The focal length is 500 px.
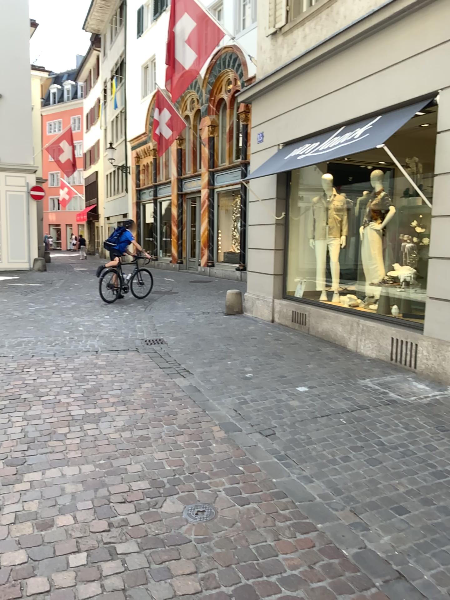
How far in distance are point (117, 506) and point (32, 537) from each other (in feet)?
1.46

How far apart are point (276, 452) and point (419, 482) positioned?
0.93m

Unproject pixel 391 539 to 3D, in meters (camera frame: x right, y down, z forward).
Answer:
(0.83, 1.22, 2.53)

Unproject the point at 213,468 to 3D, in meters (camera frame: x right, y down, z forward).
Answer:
(-0.08, 1.09, 3.20)

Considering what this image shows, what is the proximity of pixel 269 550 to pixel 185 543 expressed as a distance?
404mm

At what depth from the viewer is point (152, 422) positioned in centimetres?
394

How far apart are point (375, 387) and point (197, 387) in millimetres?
1708

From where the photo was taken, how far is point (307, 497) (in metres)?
2.91

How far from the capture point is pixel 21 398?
4348mm

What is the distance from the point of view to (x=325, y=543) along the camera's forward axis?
8.13ft

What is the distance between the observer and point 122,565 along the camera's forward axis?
7.31 feet

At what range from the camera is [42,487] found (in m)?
2.87

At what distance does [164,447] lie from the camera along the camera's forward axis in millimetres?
3477

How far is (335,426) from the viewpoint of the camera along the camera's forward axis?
3.92 metres

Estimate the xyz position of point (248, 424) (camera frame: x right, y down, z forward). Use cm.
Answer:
(18, 100, 397)

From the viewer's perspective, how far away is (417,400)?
4.41 metres
